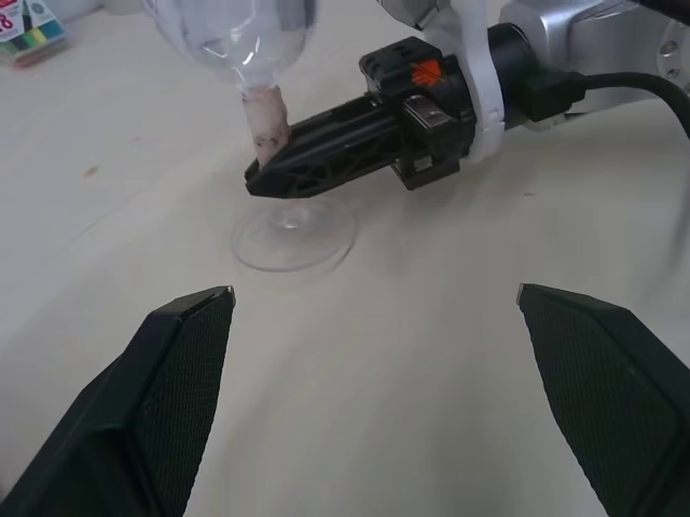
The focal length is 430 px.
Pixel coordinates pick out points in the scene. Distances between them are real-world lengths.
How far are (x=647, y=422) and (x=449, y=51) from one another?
0.161m

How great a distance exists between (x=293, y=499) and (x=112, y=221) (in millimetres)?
204

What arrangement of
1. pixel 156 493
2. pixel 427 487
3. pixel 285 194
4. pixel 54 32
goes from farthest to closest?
pixel 54 32, pixel 285 194, pixel 427 487, pixel 156 493

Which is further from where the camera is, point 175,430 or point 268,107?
point 268,107

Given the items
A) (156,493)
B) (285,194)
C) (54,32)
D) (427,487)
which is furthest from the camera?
(54,32)

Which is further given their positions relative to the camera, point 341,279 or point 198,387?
point 341,279

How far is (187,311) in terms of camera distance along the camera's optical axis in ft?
0.259

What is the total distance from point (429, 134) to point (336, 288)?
84 mm

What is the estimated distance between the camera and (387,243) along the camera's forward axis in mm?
221

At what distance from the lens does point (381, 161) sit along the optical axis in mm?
183

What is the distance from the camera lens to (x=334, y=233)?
0.231 metres

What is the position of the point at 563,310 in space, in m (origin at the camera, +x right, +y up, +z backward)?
(0.042, -0.010, -0.084)

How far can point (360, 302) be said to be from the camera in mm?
200

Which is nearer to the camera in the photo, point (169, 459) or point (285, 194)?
point (169, 459)

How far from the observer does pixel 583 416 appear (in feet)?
0.252

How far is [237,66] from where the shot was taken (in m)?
0.159

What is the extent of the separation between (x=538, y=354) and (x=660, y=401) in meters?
0.036

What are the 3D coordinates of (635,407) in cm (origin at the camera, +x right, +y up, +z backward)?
(4.3, -2.2, -6.4)

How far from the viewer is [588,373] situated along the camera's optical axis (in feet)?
0.247

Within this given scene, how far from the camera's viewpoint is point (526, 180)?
23.2cm

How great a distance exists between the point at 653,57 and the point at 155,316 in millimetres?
217

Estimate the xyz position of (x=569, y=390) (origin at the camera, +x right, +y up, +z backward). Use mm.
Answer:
(42, -25, -82)
